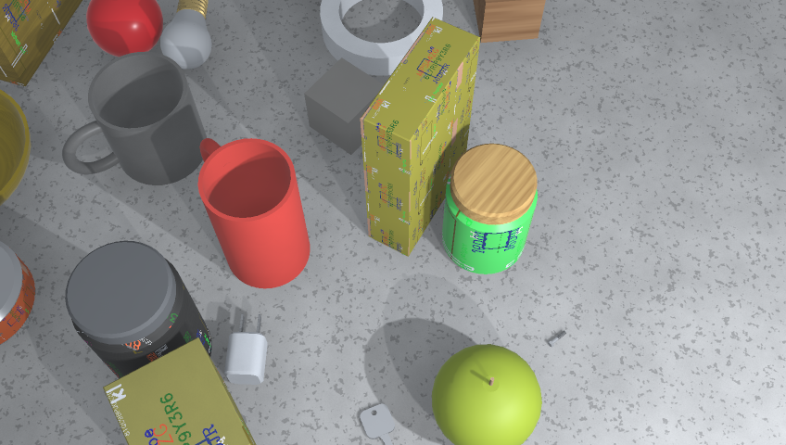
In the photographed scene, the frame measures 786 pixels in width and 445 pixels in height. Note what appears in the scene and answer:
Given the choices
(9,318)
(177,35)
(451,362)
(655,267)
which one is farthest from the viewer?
(177,35)

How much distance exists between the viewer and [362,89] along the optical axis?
2.309 ft

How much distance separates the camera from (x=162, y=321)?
542 millimetres

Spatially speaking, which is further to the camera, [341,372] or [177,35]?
[177,35]

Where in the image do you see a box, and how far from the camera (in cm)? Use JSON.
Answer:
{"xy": [417, 133], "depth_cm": 54.6}

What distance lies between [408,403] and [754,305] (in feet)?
0.90

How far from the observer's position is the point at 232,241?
0.61 m

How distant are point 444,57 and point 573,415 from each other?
0.886ft

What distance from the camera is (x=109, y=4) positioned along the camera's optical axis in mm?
733

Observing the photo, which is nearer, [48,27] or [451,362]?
[451,362]

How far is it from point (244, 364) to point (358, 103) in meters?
0.23

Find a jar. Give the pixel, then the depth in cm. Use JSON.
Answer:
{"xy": [488, 208], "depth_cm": 59.6}

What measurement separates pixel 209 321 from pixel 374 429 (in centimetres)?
15.2

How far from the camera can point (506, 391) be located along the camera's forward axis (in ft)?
1.85

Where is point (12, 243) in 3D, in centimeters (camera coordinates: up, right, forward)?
(-1.7, -30.3, 69.3)

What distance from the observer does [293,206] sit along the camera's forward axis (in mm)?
600

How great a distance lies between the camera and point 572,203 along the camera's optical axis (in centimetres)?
70.6

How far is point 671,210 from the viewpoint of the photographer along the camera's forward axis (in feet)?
2.30

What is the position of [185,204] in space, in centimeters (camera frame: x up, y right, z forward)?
(1.5, -16.9, 70.9)
